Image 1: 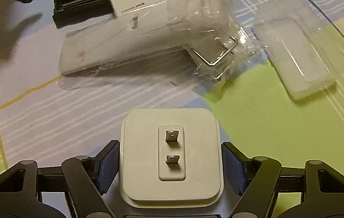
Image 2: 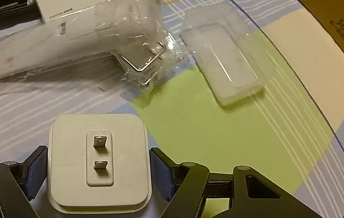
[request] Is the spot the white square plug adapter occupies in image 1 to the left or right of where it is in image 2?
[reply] right
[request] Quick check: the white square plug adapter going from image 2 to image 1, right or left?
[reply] right
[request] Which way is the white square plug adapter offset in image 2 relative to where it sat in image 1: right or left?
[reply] left
